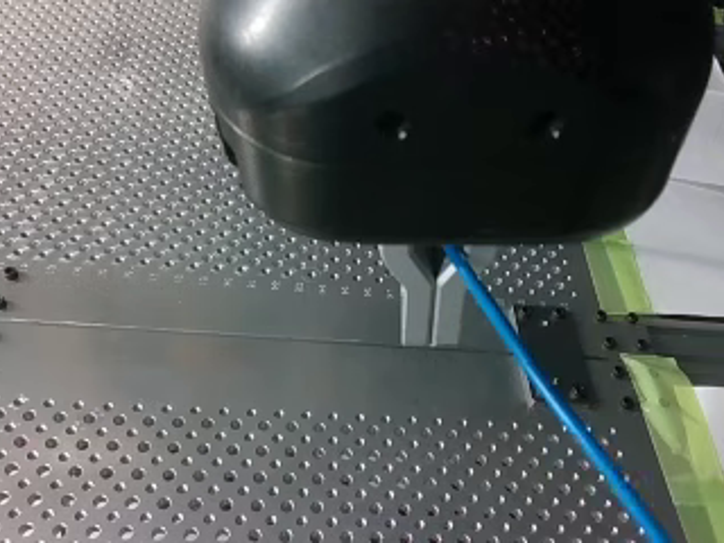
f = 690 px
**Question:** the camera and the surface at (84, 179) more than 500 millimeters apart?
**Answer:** Yes.

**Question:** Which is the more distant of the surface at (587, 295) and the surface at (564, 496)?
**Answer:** The surface at (587, 295).

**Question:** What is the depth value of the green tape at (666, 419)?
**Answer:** 547 millimeters.

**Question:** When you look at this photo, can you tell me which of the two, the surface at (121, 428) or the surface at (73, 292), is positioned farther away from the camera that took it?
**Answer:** The surface at (73, 292).

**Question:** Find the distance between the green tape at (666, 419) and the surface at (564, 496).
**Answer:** 122 millimeters.

